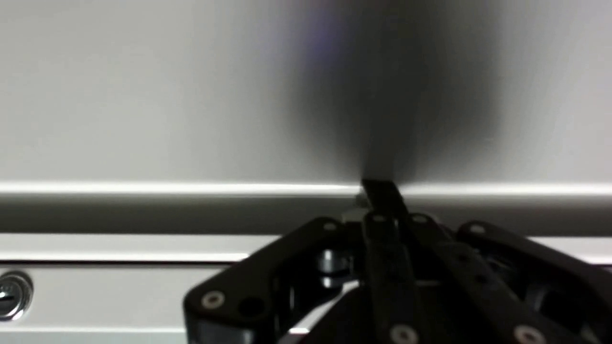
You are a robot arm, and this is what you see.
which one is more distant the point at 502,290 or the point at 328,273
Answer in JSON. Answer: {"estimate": "point at 328,273"}
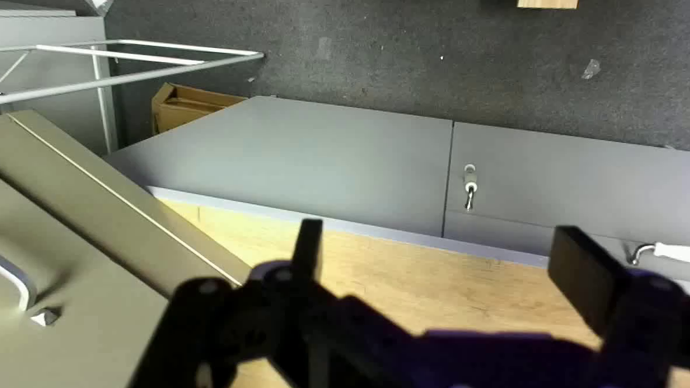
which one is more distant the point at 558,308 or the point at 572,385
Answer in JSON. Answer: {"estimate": "point at 558,308"}
